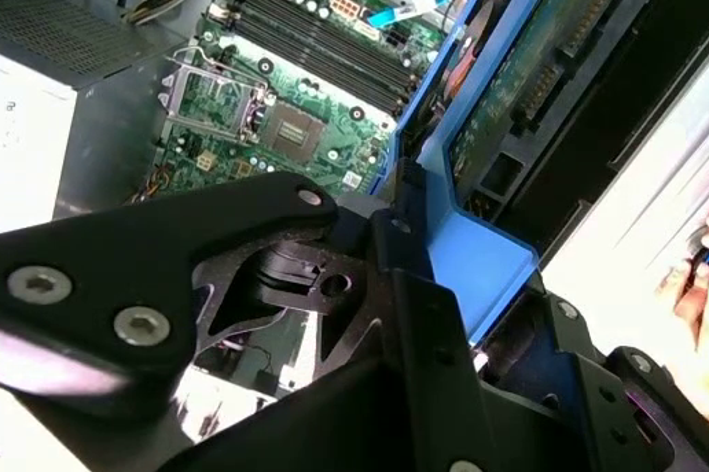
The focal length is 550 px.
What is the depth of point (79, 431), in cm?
6.4
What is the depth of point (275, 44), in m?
0.390
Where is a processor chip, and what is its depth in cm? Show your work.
Pixel: (291, 133)
Endpoints: (267, 121), (316, 145)
Size in the image = sqrt((316 - 267)**2 + (145 - 121)**2) = 55 px
Physical size ~ 4.2 cm
Distance from the camera = focal length * physical size / size in the image = 550 * 4.2 / 55 = 42.0 cm
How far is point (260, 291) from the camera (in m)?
0.104
